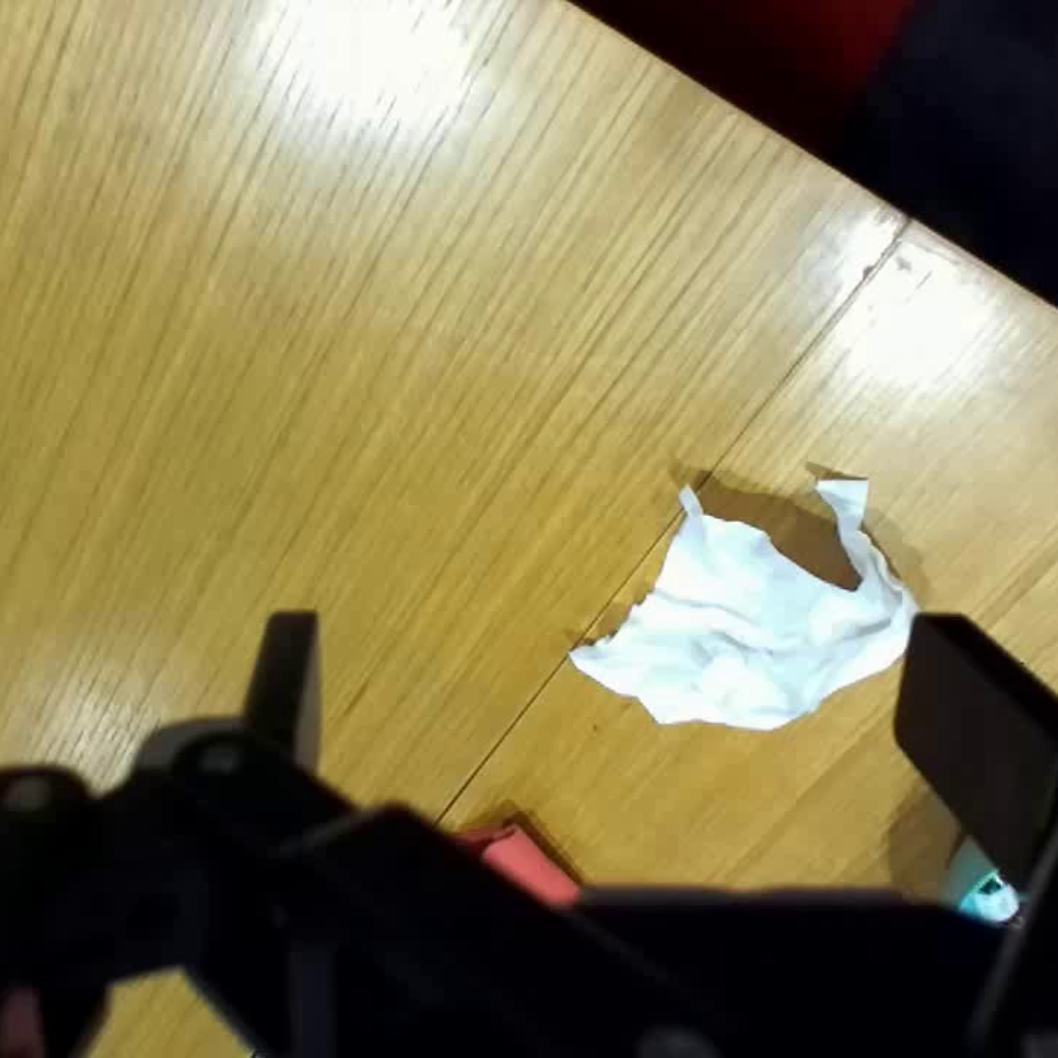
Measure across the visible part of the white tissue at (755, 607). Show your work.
Actual size ≈ 13.3 cm
Edge pixels: (628, 614), (913, 599)
Apparent size = √((913 - 628)² + (614 - 599)²) = 285 px
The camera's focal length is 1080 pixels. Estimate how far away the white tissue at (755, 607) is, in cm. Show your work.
Distance = focal length · actual size / apparent size = 1080 · 13.3 / 285 = 50.4 cm
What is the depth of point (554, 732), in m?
0.594
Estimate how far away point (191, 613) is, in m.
0.607
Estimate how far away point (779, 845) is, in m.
0.599
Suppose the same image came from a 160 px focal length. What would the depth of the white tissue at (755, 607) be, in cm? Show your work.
Distance = focal length · actual size / apparent size = 160 · 13.3 / 285 = 7.5 cm
